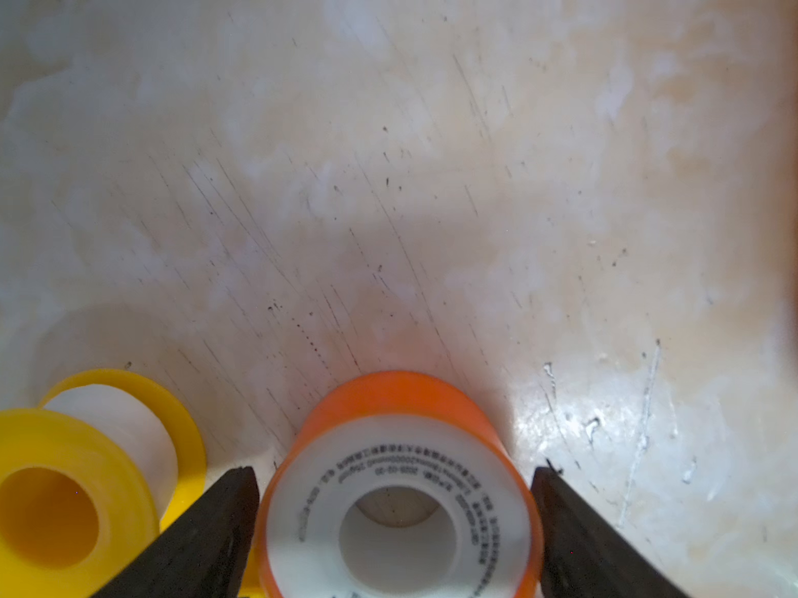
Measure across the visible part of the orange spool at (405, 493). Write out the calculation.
Physical size ~ 6.0 cm
Edge pixels: (265, 493), (529, 493)
Size in the image = 529 - 265 = 264 px
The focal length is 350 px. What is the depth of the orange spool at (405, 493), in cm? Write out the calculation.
Distance from the camera = focal length * physical size / size in the image = 350 * 6.0 / 264 = 8.0 cm
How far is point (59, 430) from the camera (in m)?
0.080
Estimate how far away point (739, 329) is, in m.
0.099
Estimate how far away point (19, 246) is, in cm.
9.8
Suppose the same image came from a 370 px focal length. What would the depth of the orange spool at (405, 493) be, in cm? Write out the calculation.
Distance from the camera = focal length * physical size / size in the image = 370 * 6.0 / 264 = 8.4 cm
